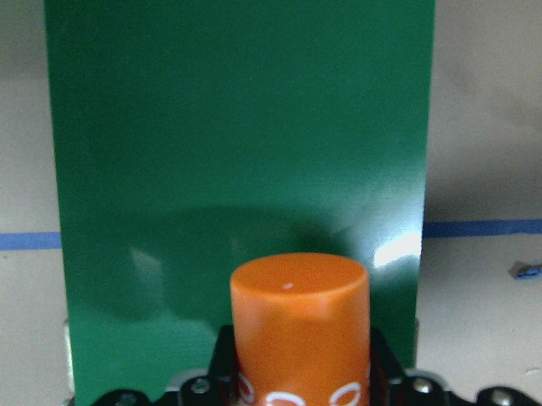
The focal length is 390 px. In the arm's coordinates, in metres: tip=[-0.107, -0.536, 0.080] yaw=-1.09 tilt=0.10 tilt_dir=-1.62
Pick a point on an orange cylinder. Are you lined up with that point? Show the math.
Orange cylinder: pixel (300, 304)
Where the gripper would land: (299, 333)
Gap right in the image ≈ -0.007 m
Gap up in the image ≈ 0.035 m
Image right, in the arm's axes = (cos(yaw), sin(yaw)) = (cos(-1.09), sin(-1.09)) = (0.462, -0.887)
Image up, in the arm's axes = (-sin(yaw), cos(yaw)) = (0.887, 0.462)
Move = gap right × image right + gap up × image up = -0.007 × (0.462, -0.887) + 0.035 × (0.887, 0.462) = (0.028, 0.022) m
New position = tip + move = (-0.107, -0.536) + (0.028, 0.022) = (-0.079, -0.514) m
Length of the move = √(0.028² + 0.022²) = 0.036 m
Lined up (within 0.02 m)? 0.036 ≥ 0.02, so no
